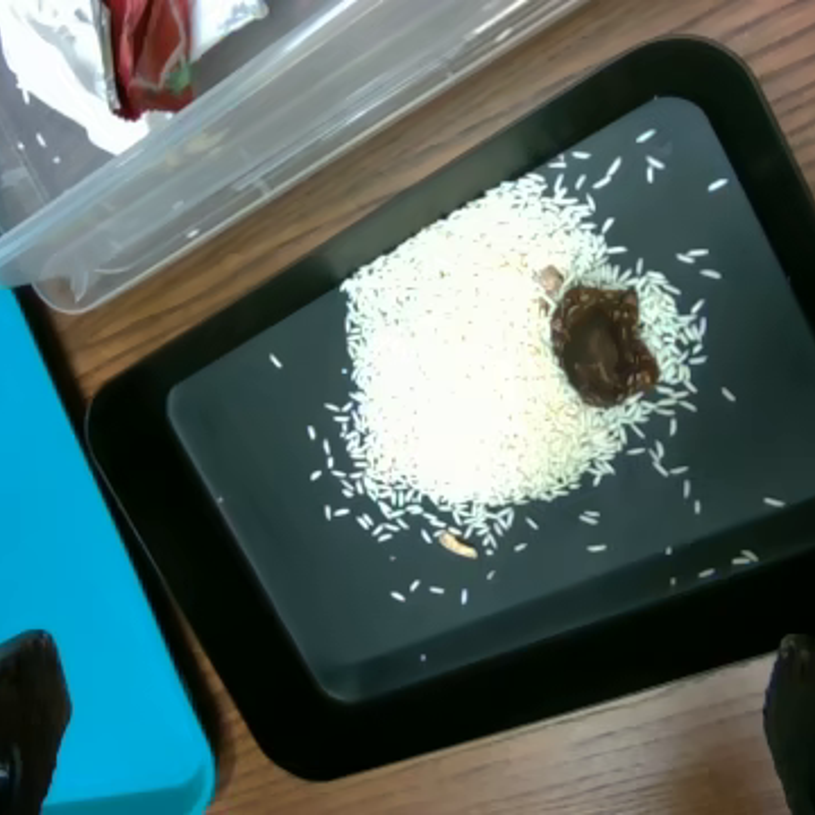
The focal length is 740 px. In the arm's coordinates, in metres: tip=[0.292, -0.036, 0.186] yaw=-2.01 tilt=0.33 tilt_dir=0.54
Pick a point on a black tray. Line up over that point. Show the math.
Black tray: at (370, 680)
Where the gripper would land: (557, 380)
Offset right in the image ≈ -0.077 m
Offset up in the image ≈ -0.144 m
Image right, in the arm's axes = (cos(yaw), sin(yaw)) = (cos(-2.01), sin(-2.01)) = (-0.425, -0.905)
Image up, in the arm's axes = (-sin(yaw), cos(yaw)) = (0.905, -0.425)
Move = offset right · image right + offset up · image up = -0.077 · (-0.425, -0.905) + (-0.144) · (0.905, -0.425) = (-0.098, 0.131) m
Target = tip + move = (0.292, -0.036) + (-0.098, 0.131) = (0.194, 0.095) m
Length of the move = √((-0.098)² + 0.131²) = 0.164 m
Lined up before the move (within 0.02 m)? 0.164 ≥ 0.02, so no
